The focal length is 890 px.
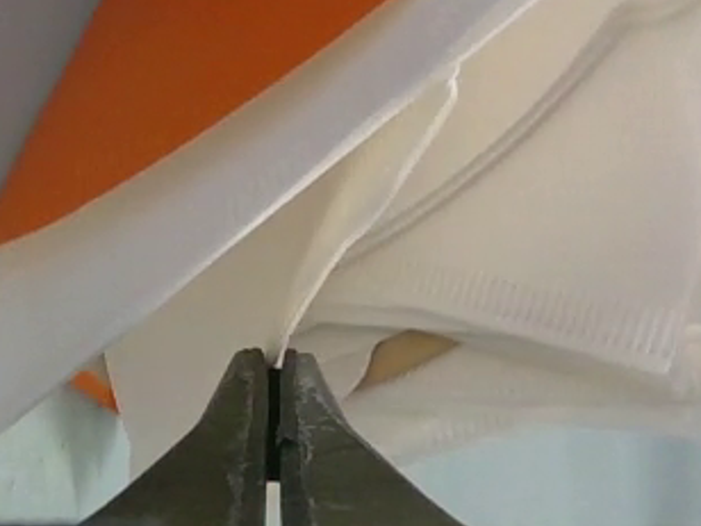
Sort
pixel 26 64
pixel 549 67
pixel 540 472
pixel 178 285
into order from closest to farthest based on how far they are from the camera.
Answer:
pixel 178 285, pixel 549 67, pixel 26 64, pixel 540 472

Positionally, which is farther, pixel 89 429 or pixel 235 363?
pixel 89 429

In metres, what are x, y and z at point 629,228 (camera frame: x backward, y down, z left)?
(-0.137, -0.005, -0.042)

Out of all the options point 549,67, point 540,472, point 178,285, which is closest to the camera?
point 178,285

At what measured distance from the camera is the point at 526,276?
13.5 cm

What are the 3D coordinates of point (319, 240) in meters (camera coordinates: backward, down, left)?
(-0.133, -0.003, 0.005)

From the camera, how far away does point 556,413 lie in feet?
0.447

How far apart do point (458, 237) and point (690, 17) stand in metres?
0.052

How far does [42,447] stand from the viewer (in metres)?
0.171

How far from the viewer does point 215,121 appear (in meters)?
0.134

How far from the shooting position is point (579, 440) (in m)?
0.363

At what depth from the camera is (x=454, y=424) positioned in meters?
0.142

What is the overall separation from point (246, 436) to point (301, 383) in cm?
2.1

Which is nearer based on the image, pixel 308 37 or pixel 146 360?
pixel 308 37

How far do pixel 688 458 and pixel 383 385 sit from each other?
0.366 m

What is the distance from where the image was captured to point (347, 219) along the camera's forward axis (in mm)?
132

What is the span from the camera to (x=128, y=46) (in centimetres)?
16.1

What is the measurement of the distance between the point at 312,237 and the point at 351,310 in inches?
0.51

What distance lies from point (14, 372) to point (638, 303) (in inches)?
3.70

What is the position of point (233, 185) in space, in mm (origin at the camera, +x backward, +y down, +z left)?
(-125, -11, 17)

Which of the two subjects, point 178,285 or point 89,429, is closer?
point 178,285

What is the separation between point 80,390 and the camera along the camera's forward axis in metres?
0.178
